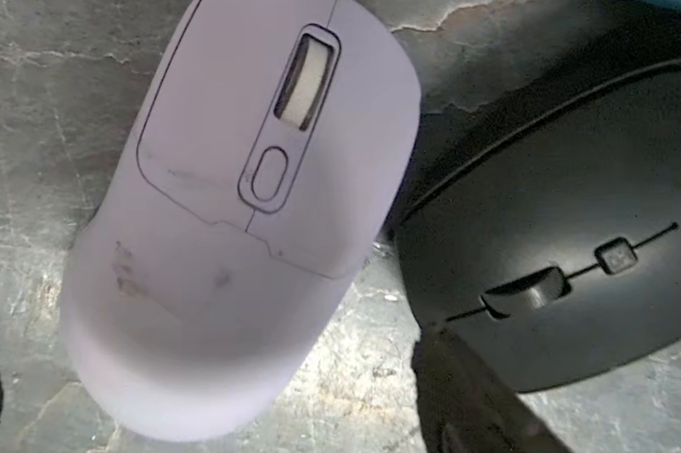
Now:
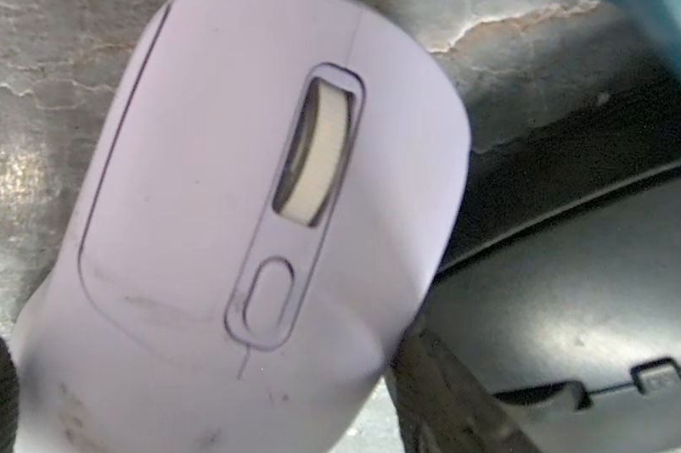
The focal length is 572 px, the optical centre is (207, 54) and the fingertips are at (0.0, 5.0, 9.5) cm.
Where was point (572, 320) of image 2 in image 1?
[540, 214]
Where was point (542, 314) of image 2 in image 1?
[515, 212]
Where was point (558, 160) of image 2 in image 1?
[525, 105]
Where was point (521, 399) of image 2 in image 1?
[512, 289]
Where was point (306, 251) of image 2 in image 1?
[297, 145]
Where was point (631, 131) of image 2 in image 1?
[578, 75]
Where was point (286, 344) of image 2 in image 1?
[282, 209]
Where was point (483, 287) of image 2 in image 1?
[468, 194]
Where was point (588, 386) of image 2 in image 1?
[565, 270]
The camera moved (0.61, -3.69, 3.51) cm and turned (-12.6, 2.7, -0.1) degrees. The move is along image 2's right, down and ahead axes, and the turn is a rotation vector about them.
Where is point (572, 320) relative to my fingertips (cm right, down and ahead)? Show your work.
Same point in image 1: (540, 214)
Lens distortion: small
Without the rotation = (540, 214) rotated by (12.6, -2.7, 0.1) degrees = (494, 82)
Disparity in y = 82 − 320 = -238 px
Pixels from centre = 82 − 54 = 28 px
Depth = (focal length × move down − pixels from centre × move ahead) ÷ disparity = (572 × (-3.69) − 28 × 3.51) ÷ (-238) = (-2110.68 − 98.28) ÷ (-238) = -2208.96 ÷ (-238) = 9.3 cm
Right of the camera ≈ 5.9 cm
Down from the camera ≈ 4.1 cm
From the fingertips = (right, down, depth) − fingertips = (5.9, 4.1, 9.3) − (0.0, 5.0, 9.5) = (5.9, -0.9, -0.2) cm
Would the fingertips close on that exact spot? no
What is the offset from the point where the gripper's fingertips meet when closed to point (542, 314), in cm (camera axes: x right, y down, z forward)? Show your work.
Same point in image 1: (515, 212)
Lens distortion: small
Without the rotation = (515, 212) rotated by (12.6, -2.7, 0.1) degrees = (471, 81)
Disparity in y = 81 − 314 = -233 px
Pixels from centre = 81 − 54 = 27 px
Depth = (focal length × move down − pixels from centre × move ahead) ÷ disparity = (572 × (-3.69) − 27 × 3.51) ÷ (-233) = (-2110.68 − 94.77) ÷ (-233) = -2205.45 ÷ (-233) = 9.5 cm
Right of the camera ≈ 5.5 cm
Down from the camera ≈ 4.0 cm
From the fingertips = (right, down, depth) − fingertips = (5.5, 4.0, 9.5) − (0.0, 5.0, 9.5) = (5.5, -1.0, 0.0) cm
Would the fingertips close on that exact spot? no
